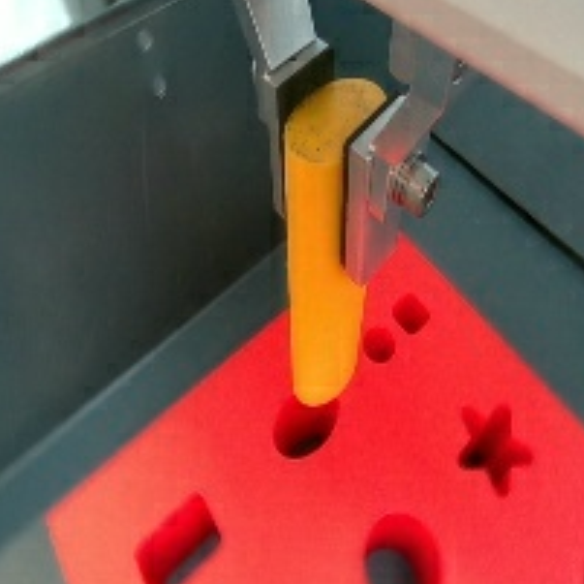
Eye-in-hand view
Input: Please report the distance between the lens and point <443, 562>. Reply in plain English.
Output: Estimated at 196 mm.
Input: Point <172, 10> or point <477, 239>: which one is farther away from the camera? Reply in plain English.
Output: It's point <477, 239>.
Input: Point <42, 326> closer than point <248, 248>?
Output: yes
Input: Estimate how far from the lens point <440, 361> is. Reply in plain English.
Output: That's 243 mm.
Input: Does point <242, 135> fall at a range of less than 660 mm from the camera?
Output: yes
